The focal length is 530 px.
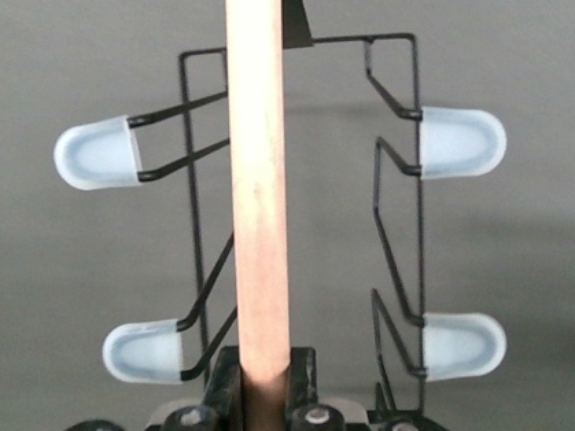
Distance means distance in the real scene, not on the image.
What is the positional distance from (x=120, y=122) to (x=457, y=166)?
0.100 m

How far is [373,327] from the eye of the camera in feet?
1.507

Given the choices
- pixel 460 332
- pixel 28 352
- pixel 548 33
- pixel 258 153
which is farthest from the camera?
pixel 28 352

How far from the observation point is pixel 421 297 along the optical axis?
1.483 feet

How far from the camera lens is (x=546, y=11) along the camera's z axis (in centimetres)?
40.6

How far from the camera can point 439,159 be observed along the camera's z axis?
0.159 m

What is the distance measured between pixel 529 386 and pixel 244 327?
409mm

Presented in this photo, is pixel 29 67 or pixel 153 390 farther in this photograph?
pixel 153 390

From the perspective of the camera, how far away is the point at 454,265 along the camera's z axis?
0.447m

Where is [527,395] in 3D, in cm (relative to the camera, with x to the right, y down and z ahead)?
(21.3, 16.0, 46.8)

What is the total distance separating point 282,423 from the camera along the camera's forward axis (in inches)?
5.91

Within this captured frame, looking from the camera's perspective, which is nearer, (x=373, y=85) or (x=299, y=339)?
(x=373, y=85)

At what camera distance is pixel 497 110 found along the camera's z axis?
0.422 metres

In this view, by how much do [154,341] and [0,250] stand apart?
0.349 metres

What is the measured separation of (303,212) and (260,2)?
31.8 cm

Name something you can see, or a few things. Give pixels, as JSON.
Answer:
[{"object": "wire rack", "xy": [393, 40]}]

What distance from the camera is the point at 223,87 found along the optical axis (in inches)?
16.70

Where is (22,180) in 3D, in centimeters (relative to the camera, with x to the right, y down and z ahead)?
(-21.9, -2.9, 44.3)
